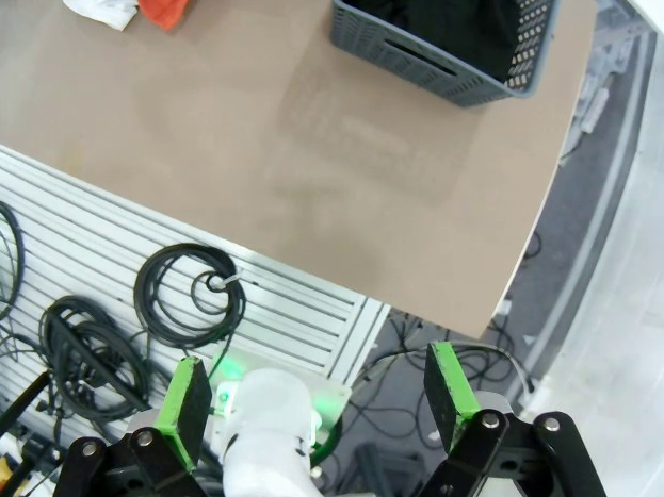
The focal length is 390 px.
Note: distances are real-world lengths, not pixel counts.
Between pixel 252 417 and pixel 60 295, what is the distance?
0.41 meters

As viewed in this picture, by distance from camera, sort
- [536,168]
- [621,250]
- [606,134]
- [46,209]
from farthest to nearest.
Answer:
[606,134] > [621,250] > [46,209] > [536,168]

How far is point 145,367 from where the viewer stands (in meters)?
0.58

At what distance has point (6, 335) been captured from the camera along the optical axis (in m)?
0.56

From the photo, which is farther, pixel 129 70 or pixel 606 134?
pixel 606 134

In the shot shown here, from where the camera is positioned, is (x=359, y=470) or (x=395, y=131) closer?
(x=395, y=131)

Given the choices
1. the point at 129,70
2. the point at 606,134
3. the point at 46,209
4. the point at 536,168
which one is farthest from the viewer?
the point at 606,134

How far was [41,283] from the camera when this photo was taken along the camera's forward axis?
56.0 cm

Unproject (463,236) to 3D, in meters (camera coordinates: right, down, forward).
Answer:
(0.165, -0.015, 0.473)

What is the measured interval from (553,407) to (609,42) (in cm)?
168.6

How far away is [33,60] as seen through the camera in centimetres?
37.5

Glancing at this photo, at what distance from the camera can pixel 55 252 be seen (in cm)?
55.6

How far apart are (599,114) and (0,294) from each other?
217.3cm

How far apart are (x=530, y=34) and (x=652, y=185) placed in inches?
57.38

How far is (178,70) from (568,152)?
158.9 centimetres

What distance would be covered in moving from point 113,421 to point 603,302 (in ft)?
5.58

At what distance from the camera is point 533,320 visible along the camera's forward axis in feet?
4.94

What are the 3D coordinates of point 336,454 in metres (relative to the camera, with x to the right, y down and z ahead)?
(0.018, 0.899, 1.530)

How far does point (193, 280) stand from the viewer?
57.7cm

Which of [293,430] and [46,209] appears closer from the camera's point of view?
[293,430]

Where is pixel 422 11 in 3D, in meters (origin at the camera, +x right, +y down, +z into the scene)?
(0.095, -0.252, 0.350)

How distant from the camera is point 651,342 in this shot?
1014mm

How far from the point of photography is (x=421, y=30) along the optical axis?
35.2 cm
